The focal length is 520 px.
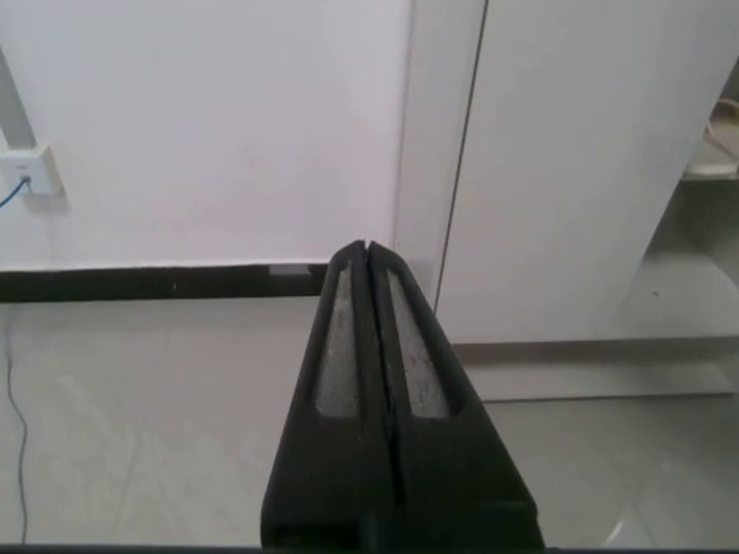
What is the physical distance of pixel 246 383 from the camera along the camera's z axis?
732 millimetres

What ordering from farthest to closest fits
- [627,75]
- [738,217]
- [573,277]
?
[738,217] → [573,277] → [627,75]

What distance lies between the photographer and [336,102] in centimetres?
68.6

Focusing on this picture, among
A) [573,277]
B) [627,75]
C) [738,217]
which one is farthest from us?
[738,217]

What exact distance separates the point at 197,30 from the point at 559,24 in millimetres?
418

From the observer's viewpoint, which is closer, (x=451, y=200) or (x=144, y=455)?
(x=451, y=200)

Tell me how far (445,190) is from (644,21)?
0.669ft

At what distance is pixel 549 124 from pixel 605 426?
18.13 inches

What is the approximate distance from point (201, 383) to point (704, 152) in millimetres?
689

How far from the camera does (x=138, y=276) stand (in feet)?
2.61

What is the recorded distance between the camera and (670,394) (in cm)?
78.6

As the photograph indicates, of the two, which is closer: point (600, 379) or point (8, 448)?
point (8, 448)

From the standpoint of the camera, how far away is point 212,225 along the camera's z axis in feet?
2.53

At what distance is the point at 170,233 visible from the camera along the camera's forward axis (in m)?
0.77

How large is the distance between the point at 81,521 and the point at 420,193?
54.5 centimetres

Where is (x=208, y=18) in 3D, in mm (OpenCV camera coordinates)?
(-195, -311, 605)

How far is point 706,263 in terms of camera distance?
786 millimetres

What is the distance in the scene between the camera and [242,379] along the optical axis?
28.96 inches

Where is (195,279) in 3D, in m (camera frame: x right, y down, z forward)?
(-0.282, 0.003, 0.811)

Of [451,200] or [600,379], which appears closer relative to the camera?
[451,200]

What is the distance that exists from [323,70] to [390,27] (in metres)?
0.10

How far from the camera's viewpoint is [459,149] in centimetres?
47.7

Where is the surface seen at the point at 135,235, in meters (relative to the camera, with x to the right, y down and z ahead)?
(-0.359, -0.065, 0.762)
